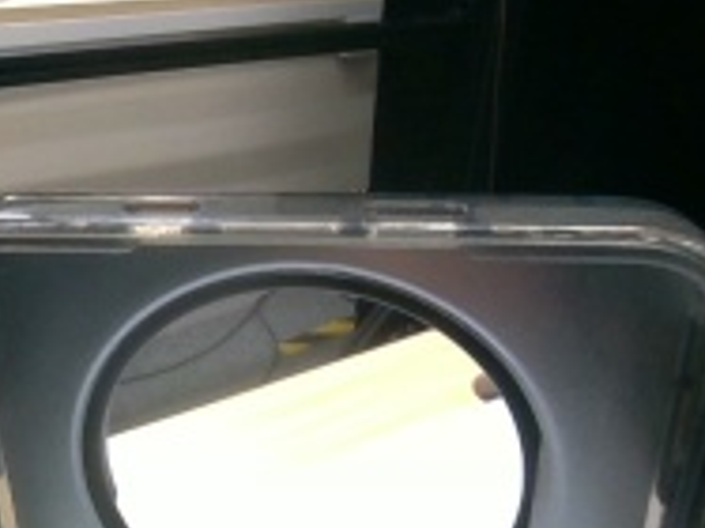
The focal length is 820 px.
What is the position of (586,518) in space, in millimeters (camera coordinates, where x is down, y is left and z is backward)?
(26, -23, -89)

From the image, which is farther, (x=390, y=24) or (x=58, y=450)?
(x=390, y=24)

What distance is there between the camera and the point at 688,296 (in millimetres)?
81

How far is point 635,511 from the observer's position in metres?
0.088

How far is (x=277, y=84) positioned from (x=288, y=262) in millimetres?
1787

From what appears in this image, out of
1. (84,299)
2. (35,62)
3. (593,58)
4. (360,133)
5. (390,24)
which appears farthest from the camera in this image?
(360,133)

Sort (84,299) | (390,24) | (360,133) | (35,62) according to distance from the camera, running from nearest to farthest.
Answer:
(84,299) → (35,62) → (390,24) → (360,133)

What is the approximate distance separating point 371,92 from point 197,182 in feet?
1.751

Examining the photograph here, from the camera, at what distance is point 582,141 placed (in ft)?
5.369

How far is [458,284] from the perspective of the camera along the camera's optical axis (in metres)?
0.080

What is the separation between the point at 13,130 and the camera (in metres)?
1.396

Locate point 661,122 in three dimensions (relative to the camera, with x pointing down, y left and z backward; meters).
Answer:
(-0.245, -0.523, -1.522)

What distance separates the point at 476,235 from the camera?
0.259 feet

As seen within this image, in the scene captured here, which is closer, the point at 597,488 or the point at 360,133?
the point at 597,488

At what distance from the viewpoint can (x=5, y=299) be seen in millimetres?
77

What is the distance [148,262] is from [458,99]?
4.949 ft

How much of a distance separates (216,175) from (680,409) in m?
1.744

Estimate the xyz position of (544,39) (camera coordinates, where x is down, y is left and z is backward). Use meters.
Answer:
(-0.412, -0.343, -1.579)

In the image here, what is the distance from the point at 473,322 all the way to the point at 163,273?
0.030 m

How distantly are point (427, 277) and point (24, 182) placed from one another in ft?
4.946

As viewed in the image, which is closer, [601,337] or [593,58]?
[601,337]

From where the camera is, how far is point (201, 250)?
0.254 ft

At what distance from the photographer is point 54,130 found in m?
1.457
